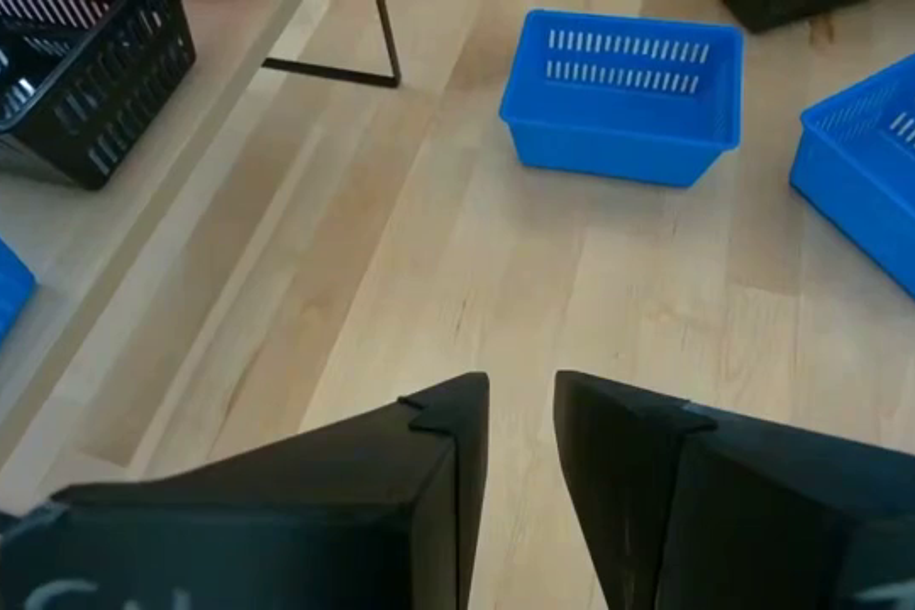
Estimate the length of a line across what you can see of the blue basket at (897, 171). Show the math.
Real span: about 14.3 cm
Edge pixels: (898, 65), (898, 280)
Span in the image = 280 - 65 = 215 px
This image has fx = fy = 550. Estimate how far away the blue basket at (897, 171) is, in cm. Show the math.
Depth = focal length * real span / span in the image = 550 * 14.3 / 215 = 36.6 cm
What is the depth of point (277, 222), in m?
0.40
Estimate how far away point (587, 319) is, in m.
0.35
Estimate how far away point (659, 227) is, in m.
0.38
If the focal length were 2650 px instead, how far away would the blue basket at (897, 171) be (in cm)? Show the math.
Depth = focal length * real span / span in the image = 2650 * 14.3 / 215 = 176.3 cm
